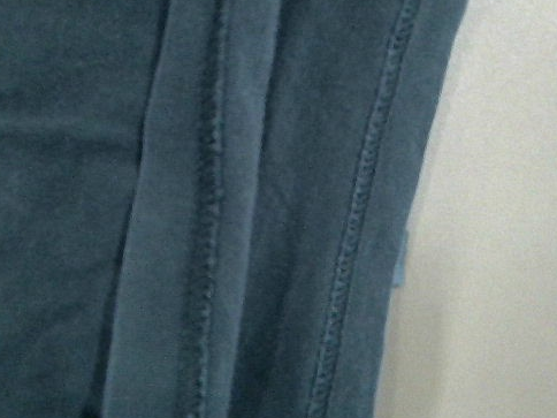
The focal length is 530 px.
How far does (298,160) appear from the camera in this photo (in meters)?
0.14

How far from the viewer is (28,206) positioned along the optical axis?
121 millimetres

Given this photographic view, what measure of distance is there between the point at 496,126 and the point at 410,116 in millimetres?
32

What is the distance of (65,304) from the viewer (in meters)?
0.12

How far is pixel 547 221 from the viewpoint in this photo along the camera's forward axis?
16.7 cm

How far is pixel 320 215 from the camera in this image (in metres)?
0.14

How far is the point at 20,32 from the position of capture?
0.394 feet

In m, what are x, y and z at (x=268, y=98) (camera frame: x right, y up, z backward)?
(-0.003, 0.028, -0.136)

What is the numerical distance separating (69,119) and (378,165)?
0.259 ft

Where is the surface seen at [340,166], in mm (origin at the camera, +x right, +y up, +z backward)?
(16, 11, -140)

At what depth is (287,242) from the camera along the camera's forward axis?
138 millimetres

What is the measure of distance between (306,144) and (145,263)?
0.167 feet

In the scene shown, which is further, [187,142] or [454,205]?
[454,205]

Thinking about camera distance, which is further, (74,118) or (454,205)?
(454,205)

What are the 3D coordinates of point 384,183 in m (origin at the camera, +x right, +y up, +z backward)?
(0.028, 0.007, -0.144)

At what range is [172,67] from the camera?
0.13 metres

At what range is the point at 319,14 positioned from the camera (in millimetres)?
140

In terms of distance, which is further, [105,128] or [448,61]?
[448,61]

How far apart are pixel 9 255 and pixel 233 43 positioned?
0.07 m
